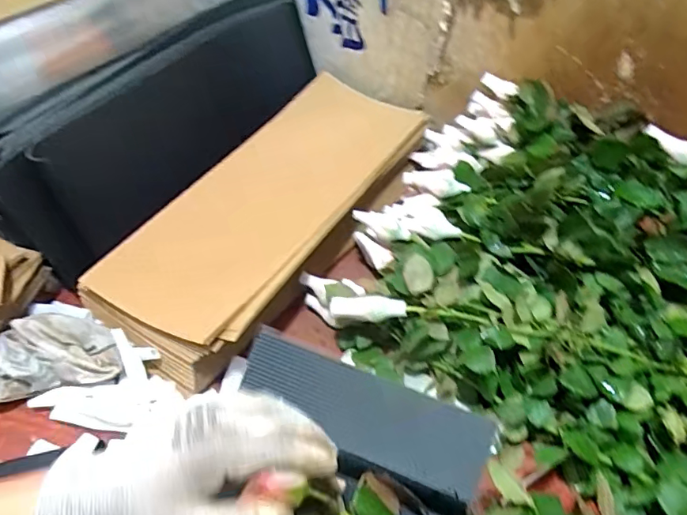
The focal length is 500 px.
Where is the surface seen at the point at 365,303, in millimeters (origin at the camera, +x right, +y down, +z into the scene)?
(28, 55, 593)

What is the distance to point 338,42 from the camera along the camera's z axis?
0.93 metres

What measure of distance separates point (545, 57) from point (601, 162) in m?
0.24

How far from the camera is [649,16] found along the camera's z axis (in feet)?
2.15

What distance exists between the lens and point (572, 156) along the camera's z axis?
0.71m

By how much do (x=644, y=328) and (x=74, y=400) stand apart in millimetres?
683

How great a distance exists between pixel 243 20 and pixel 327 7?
0.15m

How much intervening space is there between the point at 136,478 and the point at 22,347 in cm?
43.4

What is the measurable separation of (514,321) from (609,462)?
0.578 feet

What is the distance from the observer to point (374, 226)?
71.5 centimetres

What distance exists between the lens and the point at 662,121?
744mm

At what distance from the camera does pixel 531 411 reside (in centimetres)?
53.9

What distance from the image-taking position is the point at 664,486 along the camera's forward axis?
18.03 inches

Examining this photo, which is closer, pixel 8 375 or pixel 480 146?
pixel 8 375

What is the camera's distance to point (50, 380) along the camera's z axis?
0.64 meters

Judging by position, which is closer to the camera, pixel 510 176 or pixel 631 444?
pixel 631 444

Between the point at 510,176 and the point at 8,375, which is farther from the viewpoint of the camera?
the point at 510,176

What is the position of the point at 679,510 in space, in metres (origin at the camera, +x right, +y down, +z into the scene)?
(0.319, 0.241, 0.450)

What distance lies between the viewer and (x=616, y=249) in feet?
2.03

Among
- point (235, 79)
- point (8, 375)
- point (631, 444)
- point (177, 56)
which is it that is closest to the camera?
point (631, 444)

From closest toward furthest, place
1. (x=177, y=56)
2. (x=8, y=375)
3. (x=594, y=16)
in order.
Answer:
(x=8, y=375), (x=594, y=16), (x=177, y=56)

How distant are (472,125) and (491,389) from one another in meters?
0.47

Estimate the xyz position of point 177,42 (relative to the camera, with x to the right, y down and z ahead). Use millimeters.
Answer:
(-260, -340, 815)
